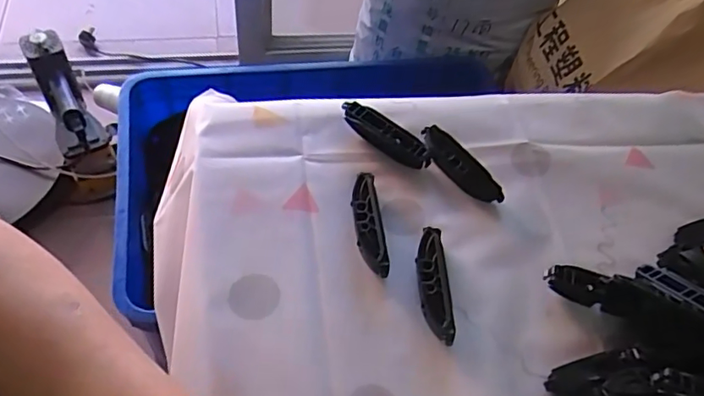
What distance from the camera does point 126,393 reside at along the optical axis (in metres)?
0.254

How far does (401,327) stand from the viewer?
357 millimetres

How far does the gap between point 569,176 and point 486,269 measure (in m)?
0.118

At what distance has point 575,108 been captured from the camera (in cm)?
48.0

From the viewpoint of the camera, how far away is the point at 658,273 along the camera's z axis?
0.383 meters

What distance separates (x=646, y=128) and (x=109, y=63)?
3.524 ft

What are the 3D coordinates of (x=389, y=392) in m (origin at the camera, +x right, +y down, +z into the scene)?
(0.023, 0.117, 0.334)

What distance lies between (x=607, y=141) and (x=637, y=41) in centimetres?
32.7

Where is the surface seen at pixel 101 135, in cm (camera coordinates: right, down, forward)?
(-44.9, -11.1, 99.3)

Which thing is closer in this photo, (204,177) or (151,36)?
(204,177)

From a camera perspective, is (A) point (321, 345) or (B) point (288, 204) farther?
(B) point (288, 204)

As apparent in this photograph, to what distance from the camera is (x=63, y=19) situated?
1.413 meters

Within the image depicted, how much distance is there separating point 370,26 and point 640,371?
0.801 m

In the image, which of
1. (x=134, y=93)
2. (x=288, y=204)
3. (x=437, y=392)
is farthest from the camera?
(x=134, y=93)

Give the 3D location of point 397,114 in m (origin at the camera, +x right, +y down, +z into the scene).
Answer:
(0.038, -0.069, 0.460)

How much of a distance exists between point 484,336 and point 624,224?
15.5cm

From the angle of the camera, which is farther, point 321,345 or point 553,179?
point 553,179

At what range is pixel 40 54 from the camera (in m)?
0.946

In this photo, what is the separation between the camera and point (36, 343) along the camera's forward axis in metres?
0.264

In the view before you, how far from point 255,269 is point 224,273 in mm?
20

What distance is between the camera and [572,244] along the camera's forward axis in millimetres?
409

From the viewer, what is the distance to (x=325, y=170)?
42.3 centimetres

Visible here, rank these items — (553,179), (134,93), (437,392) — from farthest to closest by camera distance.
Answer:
(134,93) → (553,179) → (437,392)
